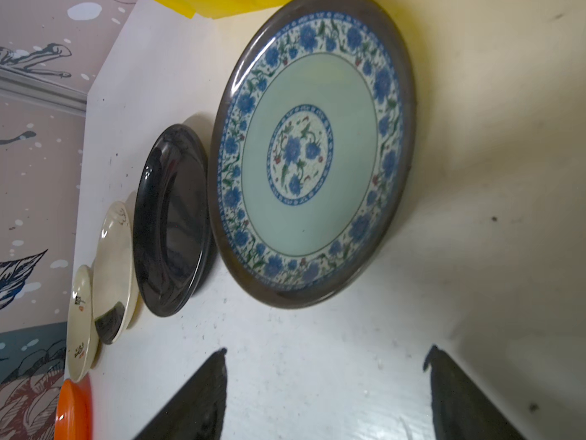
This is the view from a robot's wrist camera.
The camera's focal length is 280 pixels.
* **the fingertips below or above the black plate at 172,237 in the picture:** below
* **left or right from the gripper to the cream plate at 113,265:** left
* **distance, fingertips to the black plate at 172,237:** 21.9 centimetres
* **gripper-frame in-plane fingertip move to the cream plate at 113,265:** 26.8 centimetres to the left, 13.9 centimetres down
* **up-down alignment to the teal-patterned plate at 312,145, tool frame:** 4.4 centimetres up
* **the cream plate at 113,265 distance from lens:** 35.6 centimetres
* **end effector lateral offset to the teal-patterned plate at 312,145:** 0.7 centimetres to the left
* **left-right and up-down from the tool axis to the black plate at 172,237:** 14.1 centimetres to the left, 5.6 centimetres down
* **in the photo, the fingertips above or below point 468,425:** above
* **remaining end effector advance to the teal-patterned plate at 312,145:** 9.2 centimetres
